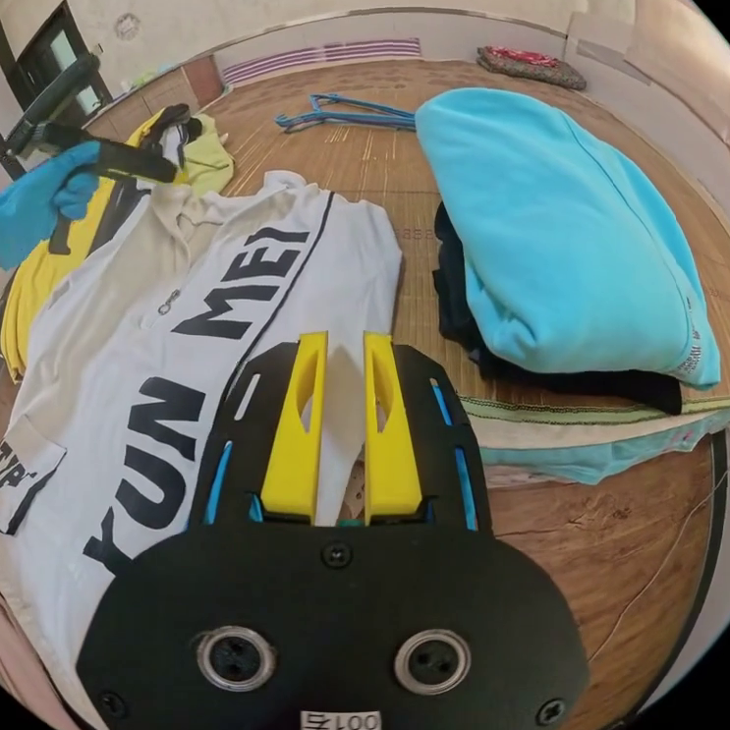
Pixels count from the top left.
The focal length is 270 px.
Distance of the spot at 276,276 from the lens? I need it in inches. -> 9.5 in
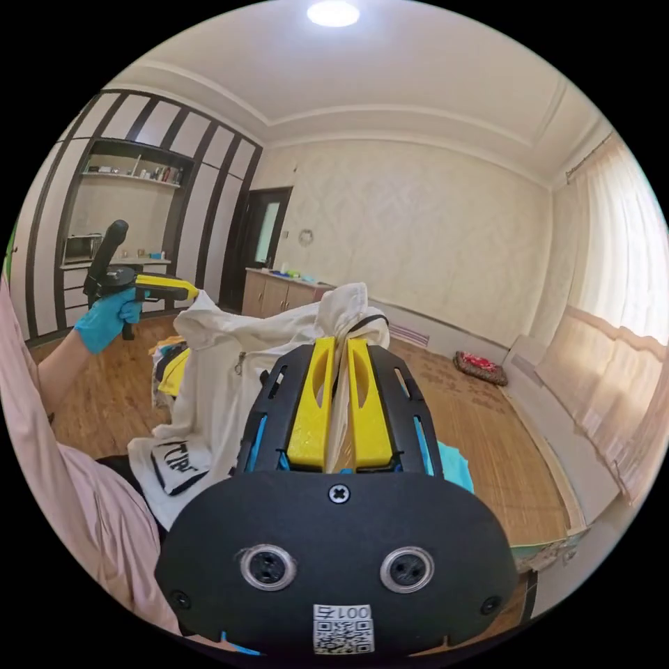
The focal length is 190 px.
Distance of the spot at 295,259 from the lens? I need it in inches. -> 108.0 in
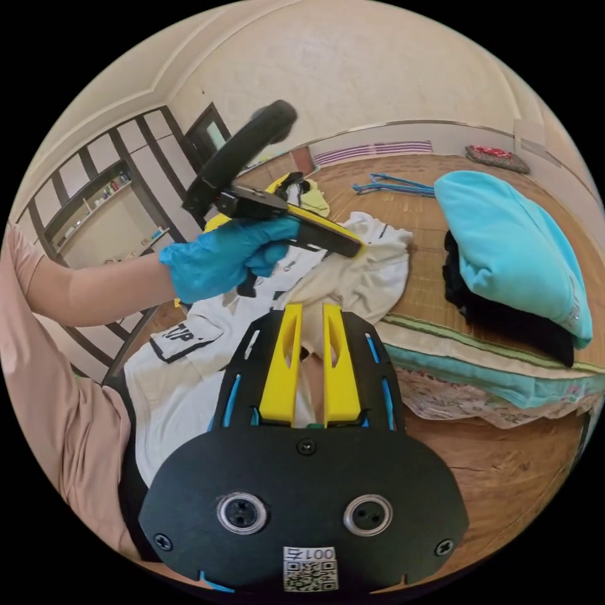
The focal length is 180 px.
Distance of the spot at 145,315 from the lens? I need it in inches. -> 88.4 in
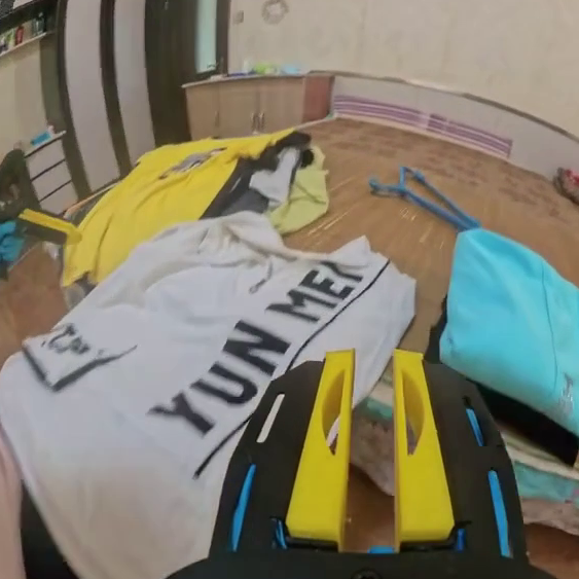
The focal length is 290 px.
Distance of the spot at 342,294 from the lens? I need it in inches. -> 18.3 in
